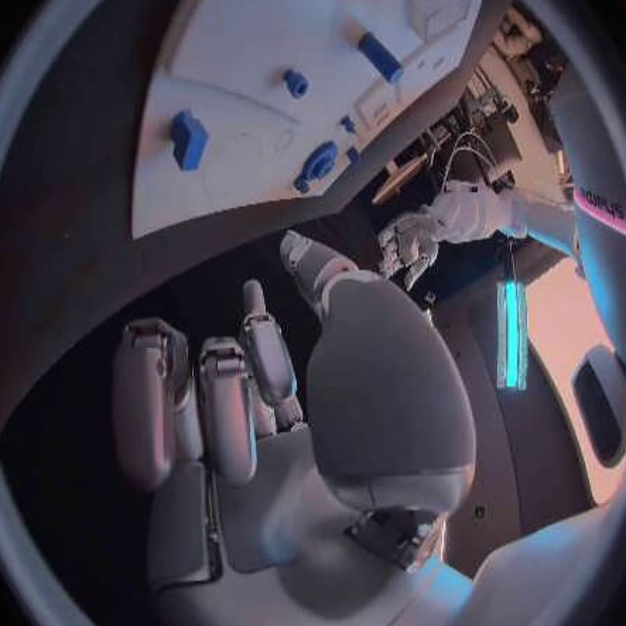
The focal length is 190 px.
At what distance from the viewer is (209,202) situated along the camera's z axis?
0.168 m

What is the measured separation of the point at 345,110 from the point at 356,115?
35 mm

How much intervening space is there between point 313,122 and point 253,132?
0.255 feet

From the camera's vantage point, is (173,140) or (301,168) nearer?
(173,140)

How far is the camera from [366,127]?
258 mm

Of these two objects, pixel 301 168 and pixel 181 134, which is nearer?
pixel 181 134

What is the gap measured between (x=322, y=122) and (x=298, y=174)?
85mm

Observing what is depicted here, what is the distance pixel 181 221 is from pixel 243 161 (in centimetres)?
7.7

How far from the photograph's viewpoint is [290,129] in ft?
0.526

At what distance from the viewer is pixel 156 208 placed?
4.51 inches

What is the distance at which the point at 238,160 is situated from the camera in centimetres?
14.9

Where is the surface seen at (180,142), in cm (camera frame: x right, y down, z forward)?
(-7.4, -7.8, 7.5)

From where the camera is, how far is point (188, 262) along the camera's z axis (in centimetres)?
23.0

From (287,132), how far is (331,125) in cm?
7.4

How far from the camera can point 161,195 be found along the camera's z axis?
110 millimetres

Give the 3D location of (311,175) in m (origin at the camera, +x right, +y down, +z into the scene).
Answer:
(-0.002, -0.166, 0.260)

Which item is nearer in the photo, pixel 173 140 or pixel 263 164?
pixel 173 140

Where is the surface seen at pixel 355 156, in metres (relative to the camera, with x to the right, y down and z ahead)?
(0.077, -0.227, 0.296)

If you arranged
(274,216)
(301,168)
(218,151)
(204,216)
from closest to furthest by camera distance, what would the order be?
(218,151) → (204,216) → (301,168) → (274,216)

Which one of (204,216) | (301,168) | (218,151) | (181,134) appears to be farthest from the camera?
(301,168)

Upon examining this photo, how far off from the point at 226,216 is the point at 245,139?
0.104 metres

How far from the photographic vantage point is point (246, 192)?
205 mm

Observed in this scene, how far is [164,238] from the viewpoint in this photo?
0.153 metres
